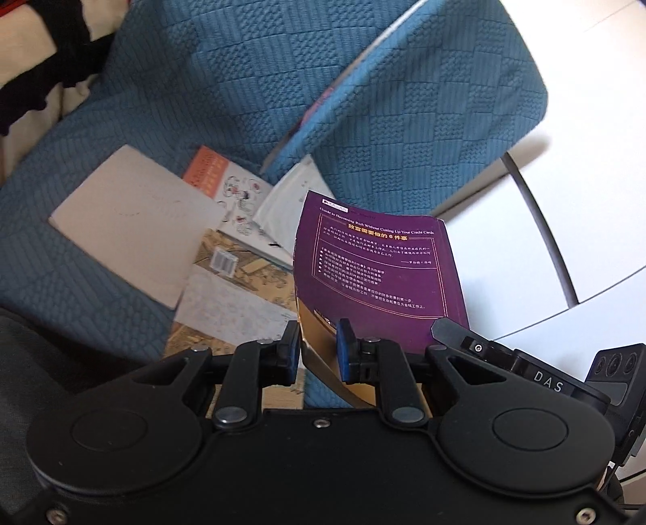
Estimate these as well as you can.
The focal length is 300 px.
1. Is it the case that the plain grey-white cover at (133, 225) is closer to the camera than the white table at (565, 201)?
yes
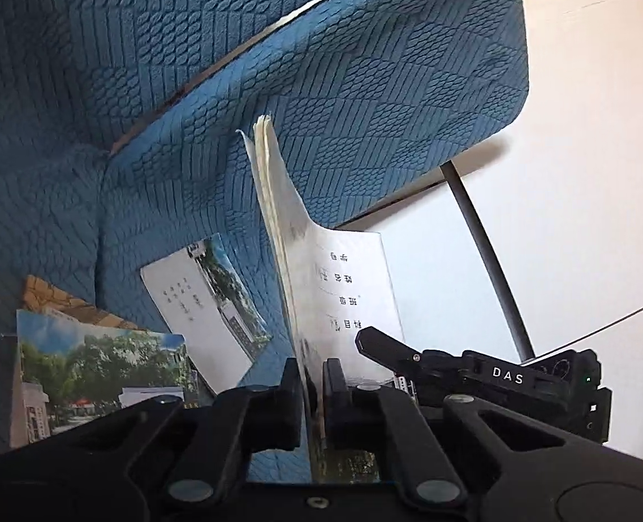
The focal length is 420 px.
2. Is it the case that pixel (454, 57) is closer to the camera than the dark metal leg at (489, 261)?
yes
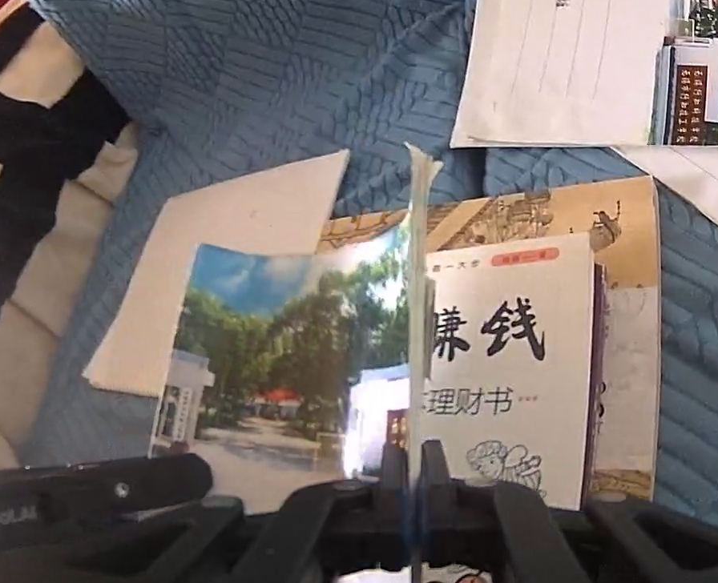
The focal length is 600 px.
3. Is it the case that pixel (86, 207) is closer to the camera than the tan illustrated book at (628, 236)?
no
